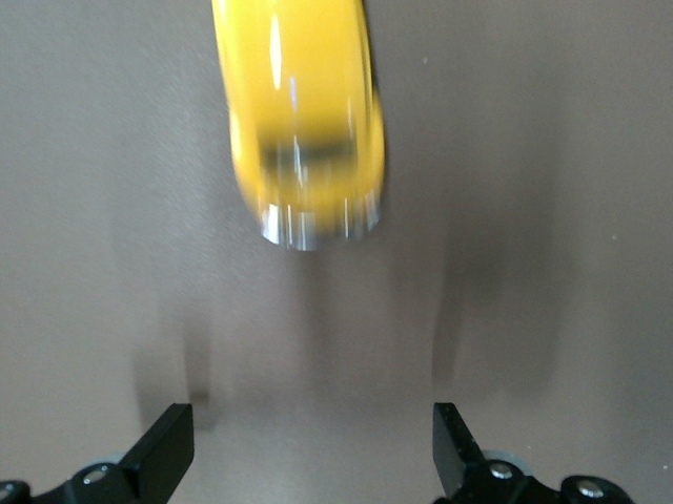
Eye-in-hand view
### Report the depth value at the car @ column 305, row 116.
Estimated at 11.5 cm.

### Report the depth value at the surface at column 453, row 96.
Estimated at 13.9 cm.

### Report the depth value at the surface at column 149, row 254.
Estimated at 14.3 cm.

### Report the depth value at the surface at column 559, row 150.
Estimated at 14.4 cm.

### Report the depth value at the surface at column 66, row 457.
Estimated at 15.4 cm.

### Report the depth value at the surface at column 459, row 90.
Estimated at 13.8 cm.

